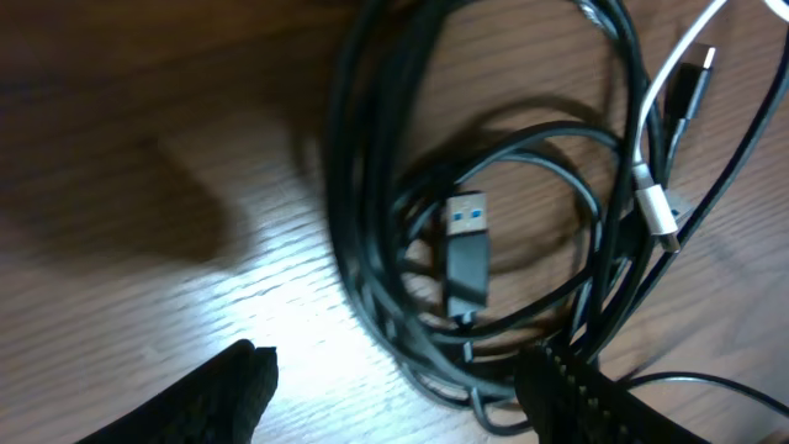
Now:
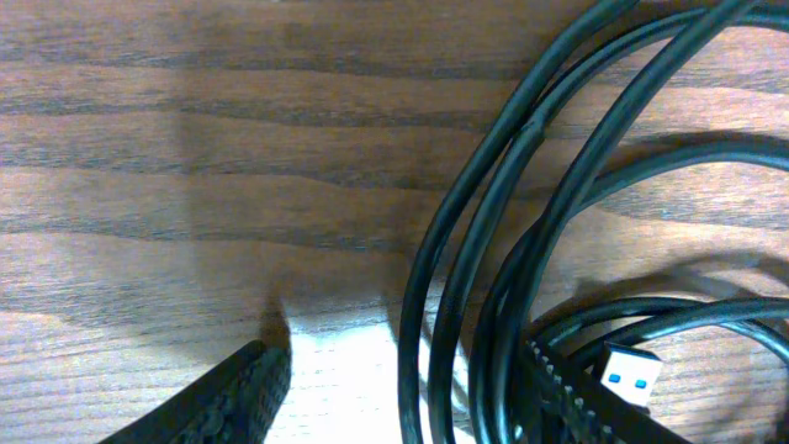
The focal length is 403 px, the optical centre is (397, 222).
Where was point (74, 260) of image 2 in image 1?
out of view
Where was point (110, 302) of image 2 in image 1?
out of view
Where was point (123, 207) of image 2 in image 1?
out of view
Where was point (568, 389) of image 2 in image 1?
on the gripper
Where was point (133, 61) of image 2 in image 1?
out of view
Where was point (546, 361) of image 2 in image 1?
on the gripper
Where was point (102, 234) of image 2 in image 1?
out of view
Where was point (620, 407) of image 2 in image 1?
on the gripper
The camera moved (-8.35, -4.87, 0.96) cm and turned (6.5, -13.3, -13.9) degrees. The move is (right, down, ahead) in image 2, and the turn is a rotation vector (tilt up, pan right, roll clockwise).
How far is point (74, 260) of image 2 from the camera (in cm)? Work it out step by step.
Match in image 1: out of view, so can't triangulate
Depth by eye: about 8.6 cm
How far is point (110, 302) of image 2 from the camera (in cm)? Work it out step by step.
Match in image 1: out of view, so can't triangulate
Depth by eye: about 9.0 cm
